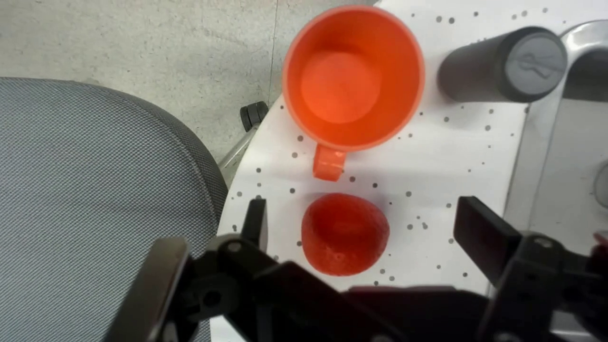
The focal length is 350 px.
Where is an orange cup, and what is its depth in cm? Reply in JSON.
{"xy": [353, 67], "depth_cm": 17.9}
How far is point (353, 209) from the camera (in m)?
0.166
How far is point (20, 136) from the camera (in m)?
0.282
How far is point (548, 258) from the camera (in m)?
0.107
